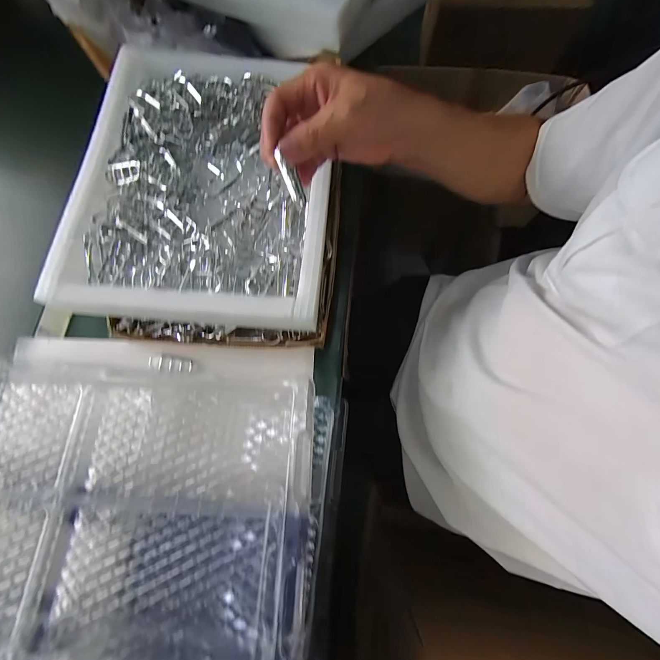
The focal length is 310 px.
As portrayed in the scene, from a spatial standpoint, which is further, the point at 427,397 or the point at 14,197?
the point at 14,197

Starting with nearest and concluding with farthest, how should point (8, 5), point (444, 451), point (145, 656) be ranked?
point (145, 656)
point (444, 451)
point (8, 5)

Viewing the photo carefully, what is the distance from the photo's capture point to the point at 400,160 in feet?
1.024

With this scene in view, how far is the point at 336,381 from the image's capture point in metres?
0.365

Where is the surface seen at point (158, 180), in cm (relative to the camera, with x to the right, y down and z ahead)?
(-19.7, -17.1, 35.7)

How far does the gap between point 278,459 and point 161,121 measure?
0.408 meters

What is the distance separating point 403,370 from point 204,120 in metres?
0.410

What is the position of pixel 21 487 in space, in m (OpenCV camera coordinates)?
(-0.280, 0.143, 0.282)

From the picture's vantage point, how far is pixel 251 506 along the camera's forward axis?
0.911 feet

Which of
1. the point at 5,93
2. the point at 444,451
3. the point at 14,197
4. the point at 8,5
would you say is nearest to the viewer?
the point at 444,451

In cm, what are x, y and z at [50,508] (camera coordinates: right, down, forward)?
(-25.0, 16.1, 27.8)

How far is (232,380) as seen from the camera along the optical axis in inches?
12.29

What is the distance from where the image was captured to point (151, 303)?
1.031 feet

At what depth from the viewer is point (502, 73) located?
89.6 centimetres

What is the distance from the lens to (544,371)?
26.9 cm

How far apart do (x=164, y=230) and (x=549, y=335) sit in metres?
0.396

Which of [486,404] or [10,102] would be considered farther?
[10,102]

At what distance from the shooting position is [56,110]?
1.781 feet

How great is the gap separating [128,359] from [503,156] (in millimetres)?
507

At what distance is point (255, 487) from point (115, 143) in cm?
41.2

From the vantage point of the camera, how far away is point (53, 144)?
0.572m

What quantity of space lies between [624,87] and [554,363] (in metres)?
0.231

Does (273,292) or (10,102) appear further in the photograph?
(10,102)
